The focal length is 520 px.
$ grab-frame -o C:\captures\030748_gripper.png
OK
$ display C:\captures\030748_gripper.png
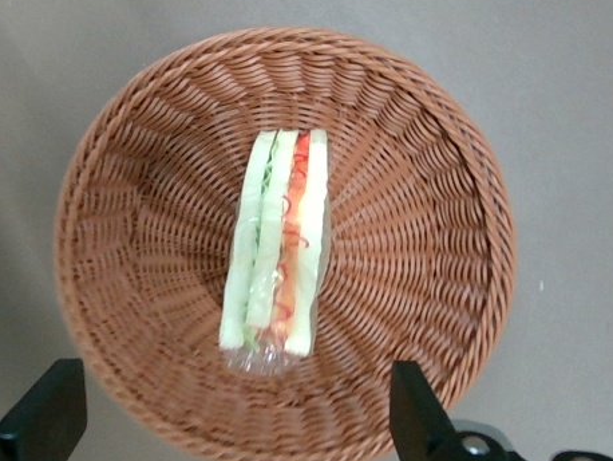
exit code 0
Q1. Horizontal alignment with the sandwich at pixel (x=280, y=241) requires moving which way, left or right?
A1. right

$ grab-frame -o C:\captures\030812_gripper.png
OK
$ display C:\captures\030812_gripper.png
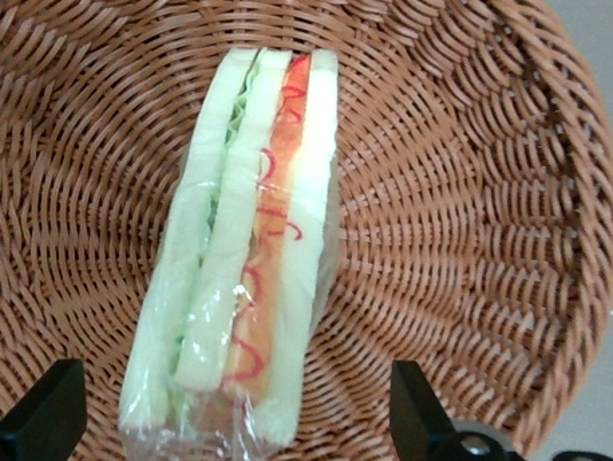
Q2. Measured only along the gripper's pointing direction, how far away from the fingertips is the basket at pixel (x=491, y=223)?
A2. 0.084 meters

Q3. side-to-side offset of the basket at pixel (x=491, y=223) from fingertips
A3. right by 0.111 meters

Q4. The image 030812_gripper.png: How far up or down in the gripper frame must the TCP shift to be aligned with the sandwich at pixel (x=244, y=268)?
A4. up by 0.035 meters

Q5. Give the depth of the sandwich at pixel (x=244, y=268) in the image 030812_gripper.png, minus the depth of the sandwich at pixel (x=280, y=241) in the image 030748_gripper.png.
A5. -0.134 meters

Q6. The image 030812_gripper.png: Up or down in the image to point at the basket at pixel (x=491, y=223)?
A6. up

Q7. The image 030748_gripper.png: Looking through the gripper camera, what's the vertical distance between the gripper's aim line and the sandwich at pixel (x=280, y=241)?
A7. up by 0.010 meters

